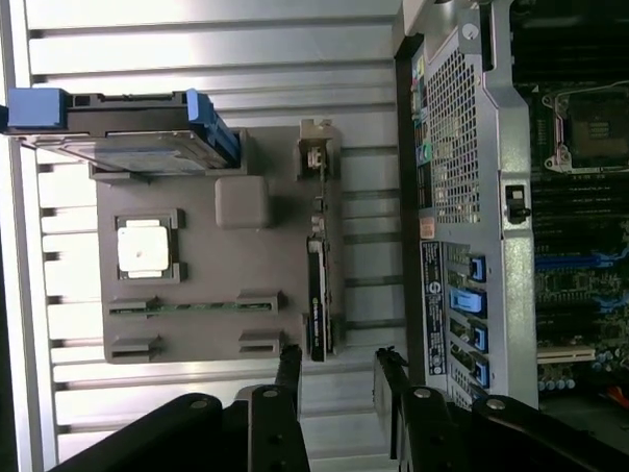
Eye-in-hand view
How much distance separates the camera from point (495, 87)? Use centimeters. I'd say 22.1 cm.
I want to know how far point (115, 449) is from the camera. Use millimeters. Around 79 mm.
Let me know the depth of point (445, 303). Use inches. 14.3 in or so.
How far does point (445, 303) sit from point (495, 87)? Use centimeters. roughly 20.1 cm
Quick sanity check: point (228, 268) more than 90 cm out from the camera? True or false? false
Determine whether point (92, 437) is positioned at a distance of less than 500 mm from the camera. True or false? true
